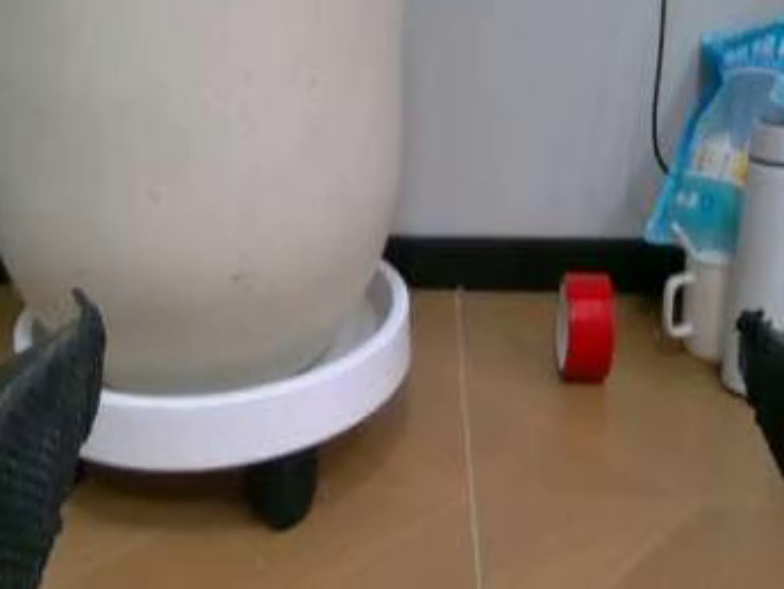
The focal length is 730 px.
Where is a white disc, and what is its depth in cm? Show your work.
Location: (269, 421)
Edges: (104, 465), (408, 326)
Apparent size = sqrt((408 - 104)^2 + (465 - 326)^2) = 334 px
True size ≈ 29.0 cm
Depth = focal length * true size / apparent size = 730 * 29.0 / 334 = 63.4 cm
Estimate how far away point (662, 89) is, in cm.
98.9
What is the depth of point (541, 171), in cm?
103.1
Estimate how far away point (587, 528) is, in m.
0.633
